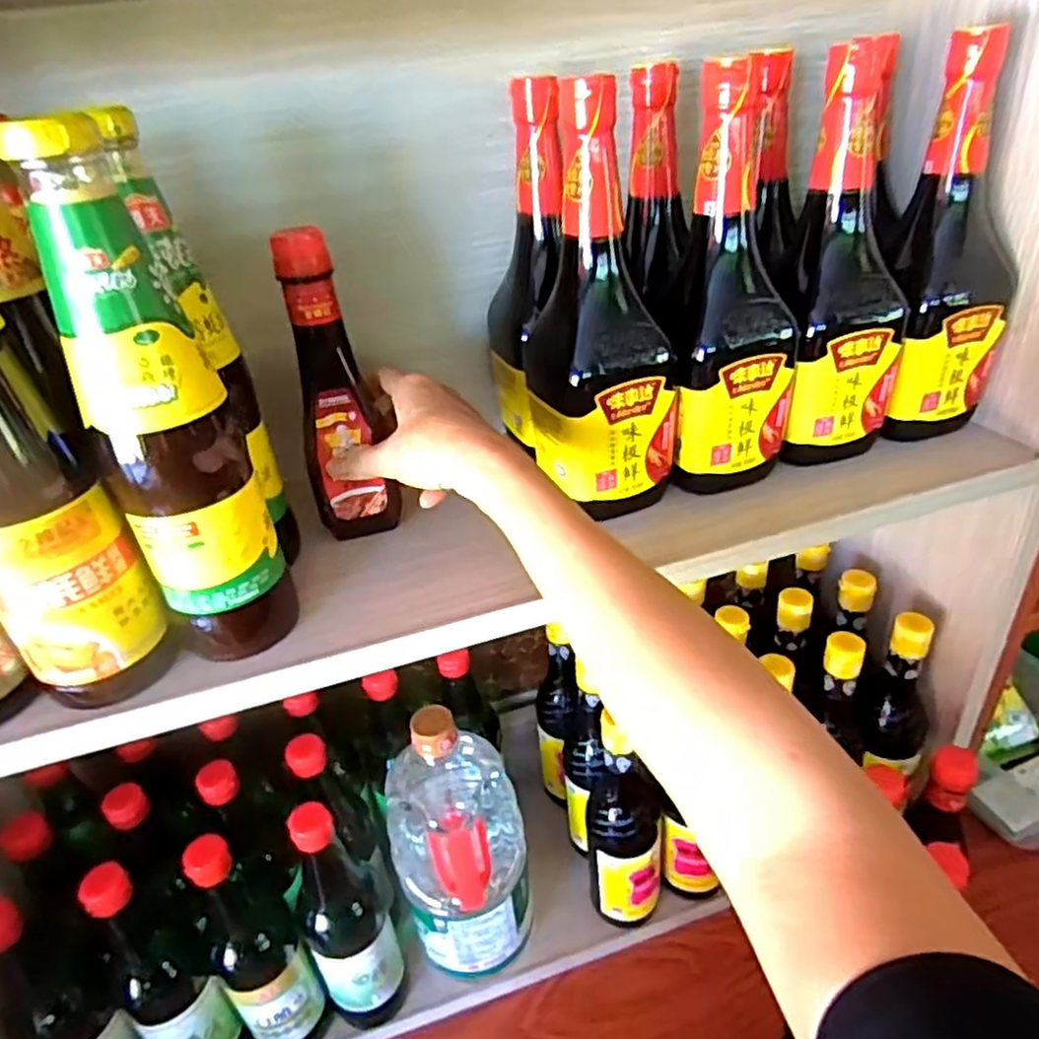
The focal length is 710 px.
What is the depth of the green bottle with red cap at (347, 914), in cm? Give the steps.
Edges: (307, 801), (379, 1023)
Real size: about 19.3 cm
Size in pixels = sqrt((379 - 307)^2 + (1023 - 801)^2) = 233 px
Distance = focal length * real size / size in pixels = 710 * 19.3 / 233 = 58.8 cm
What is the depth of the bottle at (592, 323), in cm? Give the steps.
Edges: (561, 79), (614, 518)
Real size: about 27.9 cm
Size in pixels = sqrt((614 - 561)^2 + (518 - 79)^2) = 442 px
Distance = focal length * real size / size in pixels = 710 * 27.9 / 442 = 44.8 cm
